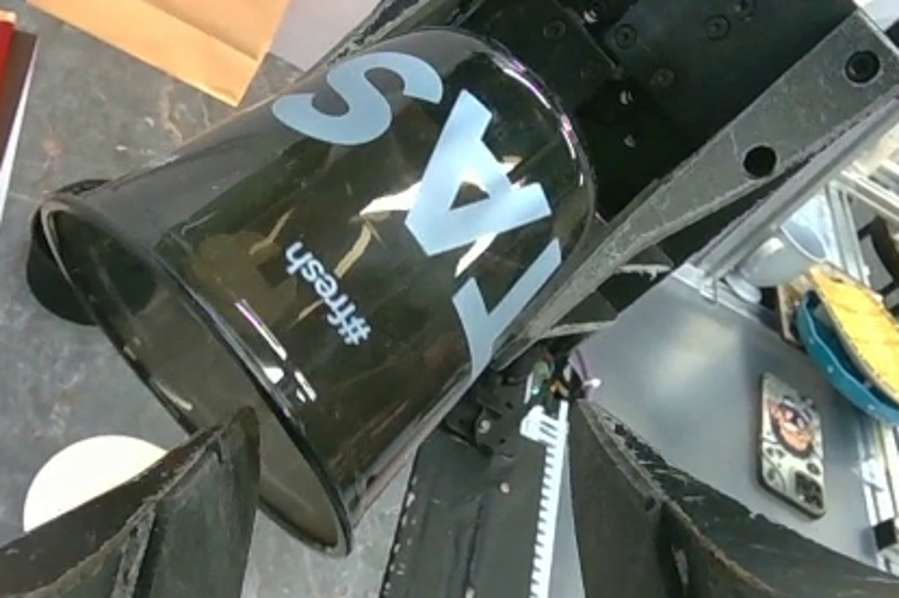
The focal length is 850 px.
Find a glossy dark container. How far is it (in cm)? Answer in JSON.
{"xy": [323, 269], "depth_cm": 13.0}
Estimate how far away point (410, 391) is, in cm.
13.8
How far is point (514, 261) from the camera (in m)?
0.156
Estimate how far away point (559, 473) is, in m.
0.730
